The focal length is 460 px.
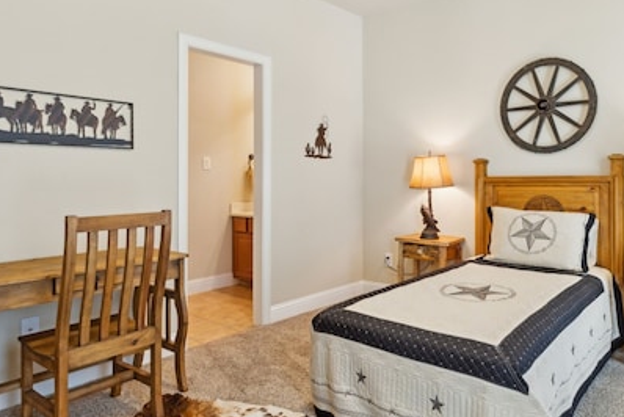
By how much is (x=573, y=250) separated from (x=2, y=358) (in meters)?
3.26

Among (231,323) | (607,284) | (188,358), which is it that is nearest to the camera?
(607,284)

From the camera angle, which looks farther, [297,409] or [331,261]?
[331,261]

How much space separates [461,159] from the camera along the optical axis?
12.5 feet

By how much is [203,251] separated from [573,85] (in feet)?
12.8

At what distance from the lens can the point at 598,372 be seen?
2.47 meters

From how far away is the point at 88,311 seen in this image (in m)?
2.11

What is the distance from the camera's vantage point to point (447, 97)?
387 cm

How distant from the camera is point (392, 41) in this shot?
4.23 metres

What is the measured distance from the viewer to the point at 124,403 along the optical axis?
2.68 m

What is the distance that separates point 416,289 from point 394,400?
0.72 metres

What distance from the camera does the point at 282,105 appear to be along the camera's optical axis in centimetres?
385

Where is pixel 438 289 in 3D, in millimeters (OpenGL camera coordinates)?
(699, -439, -2483)

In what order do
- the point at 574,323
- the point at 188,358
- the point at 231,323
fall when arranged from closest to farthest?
1. the point at 574,323
2. the point at 188,358
3. the point at 231,323

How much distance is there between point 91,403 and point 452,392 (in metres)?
1.94

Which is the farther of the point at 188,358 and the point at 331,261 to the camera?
the point at 331,261

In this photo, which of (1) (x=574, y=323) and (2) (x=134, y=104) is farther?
(2) (x=134, y=104)

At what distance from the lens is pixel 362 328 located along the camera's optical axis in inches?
81.0

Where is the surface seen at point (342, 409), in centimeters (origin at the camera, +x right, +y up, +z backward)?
(15, -89, -212)

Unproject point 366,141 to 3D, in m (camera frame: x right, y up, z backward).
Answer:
(0.56, 0.67, -4.52)

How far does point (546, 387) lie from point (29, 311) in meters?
2.59

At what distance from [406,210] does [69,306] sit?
2872 millimetres

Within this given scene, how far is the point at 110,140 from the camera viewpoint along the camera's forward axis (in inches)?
117
